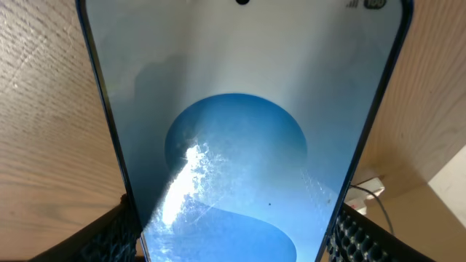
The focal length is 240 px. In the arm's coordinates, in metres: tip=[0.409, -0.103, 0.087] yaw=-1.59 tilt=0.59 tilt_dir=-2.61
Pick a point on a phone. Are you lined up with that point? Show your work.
Phone: at (242, 81)
Going straight down, the gripper lands at: (232, 214)
Gap right in the picture ≈ 0.008 m
Gap up in the picture ≈ 0.054 m
Picture right, in the arm's axes = (cos(yaw), sin(yaw)) = (cos(-1.59), sin(-1.59)) = (-0.019, -1.000)
Picture up, in the arm's axes = (-sin(yaw), cos(yaw)) = (1.000, -0.019)
Move = gap right × picture right + gap up × picture up = 0.008 × (-0.019, -1.000) + 0.054 × (1.000, -0.019) = (0.054, -0.009) m
New position = tip + move = (0.409, -0.103) + (0.054, -0.009) = (0.463, -0.112) m
Length of the move = √(0.054² + (-0.009)²) = 0.055 m
Lined up (within 0.02 m)? 0.055 ≥ 0.02, so no
